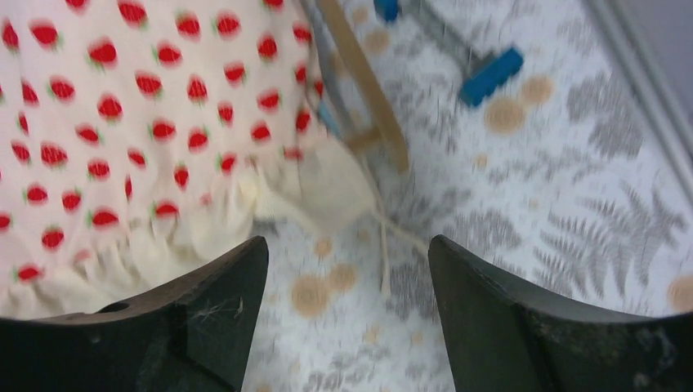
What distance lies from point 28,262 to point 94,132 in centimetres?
11.5

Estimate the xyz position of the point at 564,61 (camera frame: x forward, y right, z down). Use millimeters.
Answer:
(355, 218, -141)

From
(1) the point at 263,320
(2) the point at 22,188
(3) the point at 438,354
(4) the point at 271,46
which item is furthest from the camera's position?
(1) the point at 263,320

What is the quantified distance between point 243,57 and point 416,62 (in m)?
0.203

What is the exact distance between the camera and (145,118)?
0.262m

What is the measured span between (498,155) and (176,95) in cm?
30.0

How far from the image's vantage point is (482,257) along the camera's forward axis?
0.356 meters

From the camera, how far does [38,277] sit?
0.271 metres

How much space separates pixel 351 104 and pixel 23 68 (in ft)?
0.894

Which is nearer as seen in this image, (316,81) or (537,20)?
(316,81)

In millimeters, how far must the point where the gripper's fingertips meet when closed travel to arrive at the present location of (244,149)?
151

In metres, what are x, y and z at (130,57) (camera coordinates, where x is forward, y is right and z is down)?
(0.247, -0.155, -0.101)

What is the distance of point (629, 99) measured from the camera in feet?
1.123

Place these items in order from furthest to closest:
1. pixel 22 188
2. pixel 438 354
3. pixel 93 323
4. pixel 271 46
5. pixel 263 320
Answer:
pixel 263 320
pixel 438 354
pixel 22 188
pixel 271 46
pixel 93 323

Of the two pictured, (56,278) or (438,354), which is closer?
(56,278)

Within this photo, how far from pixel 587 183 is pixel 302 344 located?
335mm

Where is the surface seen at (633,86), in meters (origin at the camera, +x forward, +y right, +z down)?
(0.346, 0.281, -0.113)

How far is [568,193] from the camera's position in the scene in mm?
345

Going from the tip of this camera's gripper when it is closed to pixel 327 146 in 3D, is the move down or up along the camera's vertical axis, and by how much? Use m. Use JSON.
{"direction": "up", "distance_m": 0.057}

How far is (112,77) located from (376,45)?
26.0 centimetres

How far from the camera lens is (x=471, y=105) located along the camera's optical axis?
353 mm

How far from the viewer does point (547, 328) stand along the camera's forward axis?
6.0cm

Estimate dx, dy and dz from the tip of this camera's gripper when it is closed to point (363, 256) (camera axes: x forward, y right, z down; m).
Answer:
(0.228, 0.015, 0.042)

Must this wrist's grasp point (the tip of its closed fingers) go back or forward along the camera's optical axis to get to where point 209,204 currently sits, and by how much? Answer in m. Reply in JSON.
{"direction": "forward", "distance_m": 0.124}

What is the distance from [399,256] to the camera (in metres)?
0.371

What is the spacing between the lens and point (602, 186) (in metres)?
0.340

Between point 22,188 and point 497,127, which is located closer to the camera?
point 22,188
